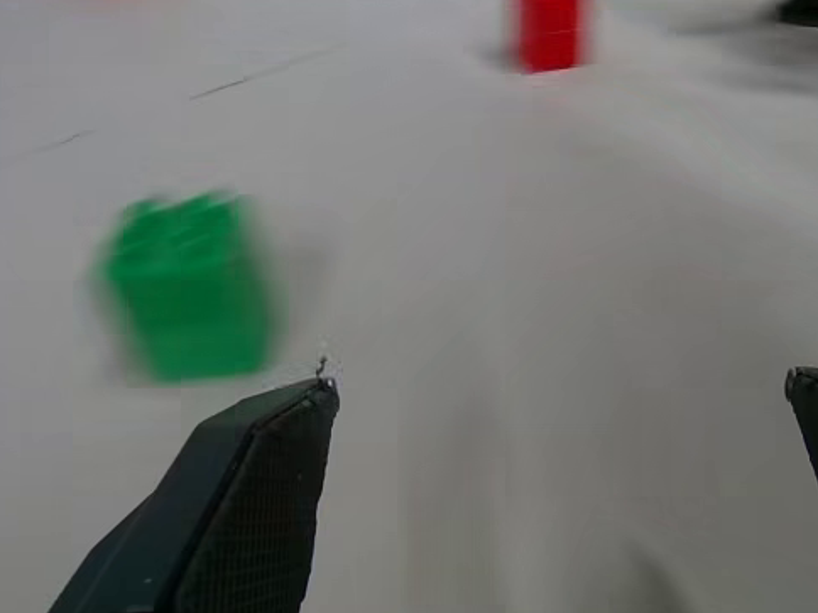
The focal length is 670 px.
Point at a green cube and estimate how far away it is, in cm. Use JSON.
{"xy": [185, 272], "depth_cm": 16.3}
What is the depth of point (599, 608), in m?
0.14
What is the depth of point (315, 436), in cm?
9.1
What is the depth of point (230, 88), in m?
0.34
